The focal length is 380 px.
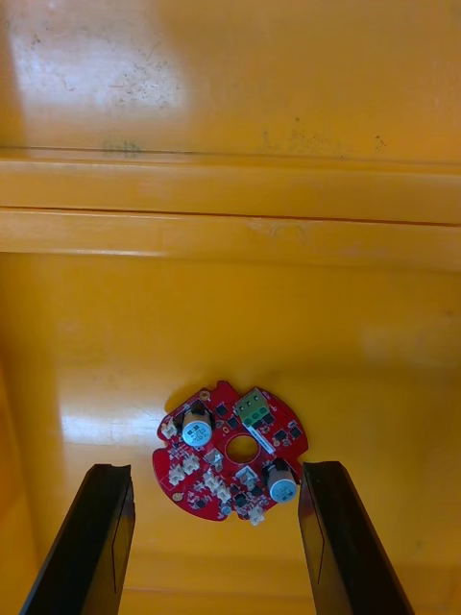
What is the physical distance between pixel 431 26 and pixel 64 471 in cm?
31.0

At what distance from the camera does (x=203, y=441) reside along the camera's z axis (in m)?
0.20

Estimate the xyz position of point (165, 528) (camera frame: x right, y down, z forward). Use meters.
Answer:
(-0.038, 0.159, 0.259)

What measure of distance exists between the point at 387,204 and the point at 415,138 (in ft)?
0.25

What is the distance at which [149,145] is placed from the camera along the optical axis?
177 mm

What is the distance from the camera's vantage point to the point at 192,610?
0.28m

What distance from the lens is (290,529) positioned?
25.6 centimetres

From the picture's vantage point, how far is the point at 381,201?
0.390 ft

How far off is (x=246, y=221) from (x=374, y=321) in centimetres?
11.5

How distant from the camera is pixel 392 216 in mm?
120

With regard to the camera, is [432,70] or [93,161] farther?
[432,70]

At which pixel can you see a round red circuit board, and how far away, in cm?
(233, 452), 22.6 cm

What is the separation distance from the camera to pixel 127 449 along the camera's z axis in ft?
0.78

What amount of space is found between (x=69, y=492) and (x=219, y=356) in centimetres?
14.6

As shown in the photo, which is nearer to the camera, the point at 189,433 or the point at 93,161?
the point at 93,161

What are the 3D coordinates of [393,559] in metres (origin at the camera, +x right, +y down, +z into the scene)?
(0.121, 0.184, 0.263)

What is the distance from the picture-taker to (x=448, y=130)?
16.9 cm
